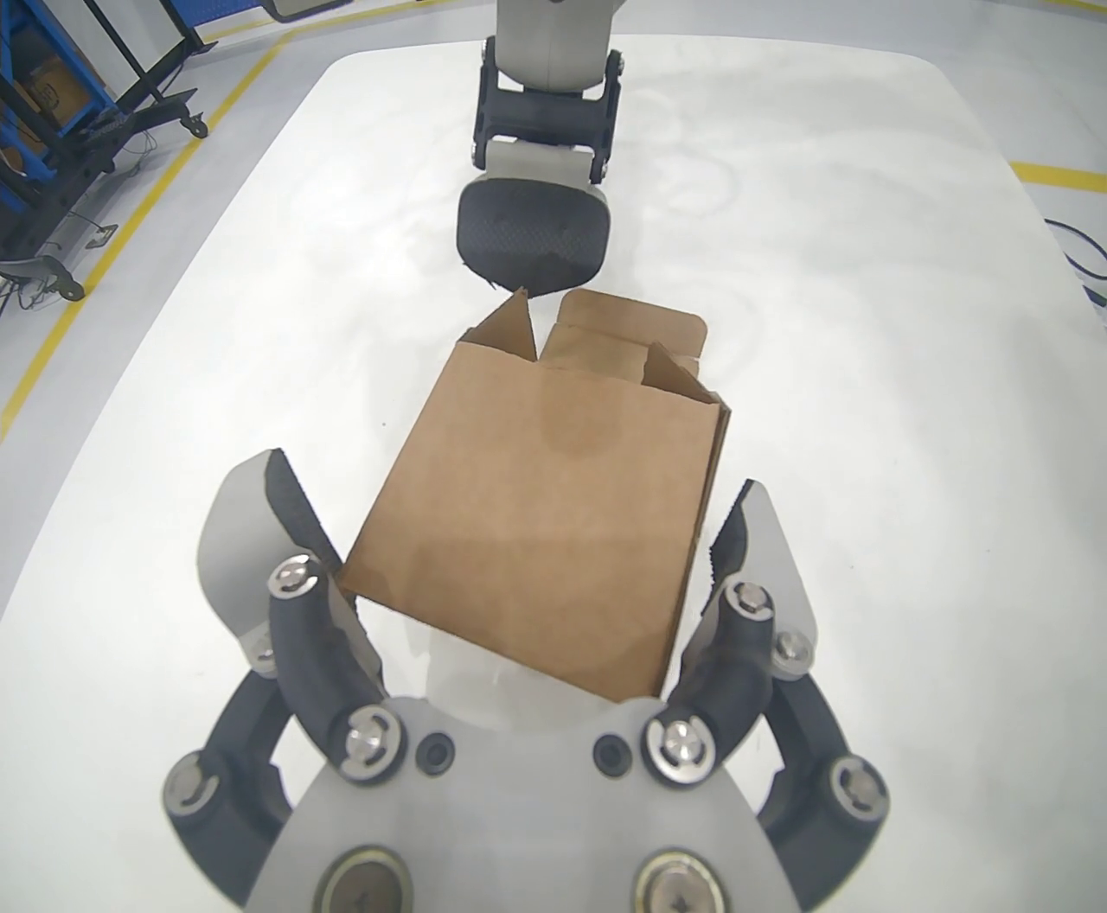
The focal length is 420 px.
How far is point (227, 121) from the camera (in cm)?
173.2
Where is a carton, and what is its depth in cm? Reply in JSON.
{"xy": [553, 494], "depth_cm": 9.7}
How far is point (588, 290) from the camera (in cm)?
21.8
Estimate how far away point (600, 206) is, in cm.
15.1
